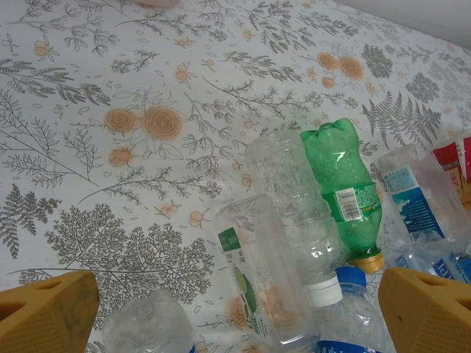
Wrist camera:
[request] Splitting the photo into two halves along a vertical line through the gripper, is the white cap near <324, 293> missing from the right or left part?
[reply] left
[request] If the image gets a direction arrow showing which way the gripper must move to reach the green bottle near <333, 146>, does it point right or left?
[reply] right
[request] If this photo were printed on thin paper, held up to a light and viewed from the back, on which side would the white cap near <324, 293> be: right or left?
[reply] left
